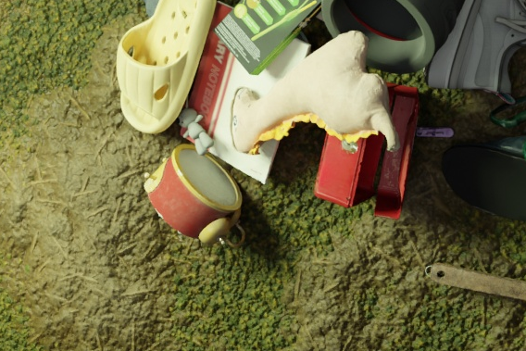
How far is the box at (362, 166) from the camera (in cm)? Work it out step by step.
Endpoints: (400, 84), (376, 215)
Actual span ≈ 17.0 cm
Apparent span = √((400 − 376)² + (215 − 84)²) = 133 px
Focal length ≈ 850 px
Depth = focal length × actual span / apparent span = 850 × 17.0 / 133 = 108.6 cm
